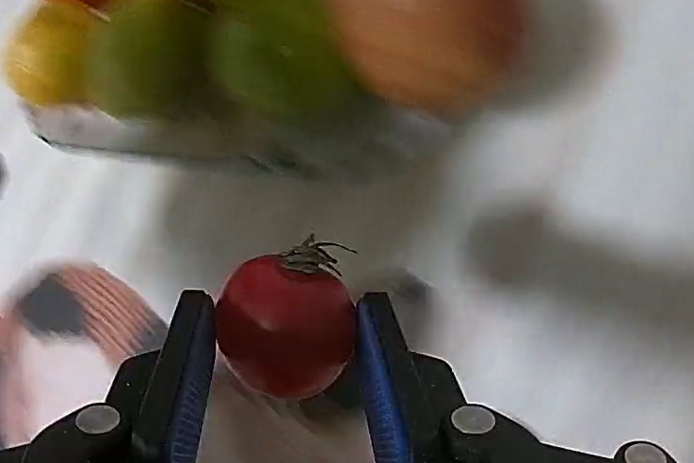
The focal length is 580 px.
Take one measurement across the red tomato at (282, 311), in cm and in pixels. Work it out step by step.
Real size ≈ 3.3 cm
Edge pixels: (271, 255), (301, 399)
Apparent size = √((301 - 271)² + (399 - 255)²) = 147 px
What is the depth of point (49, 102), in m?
0.268
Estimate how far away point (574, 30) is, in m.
0.204
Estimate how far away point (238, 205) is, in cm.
25.3
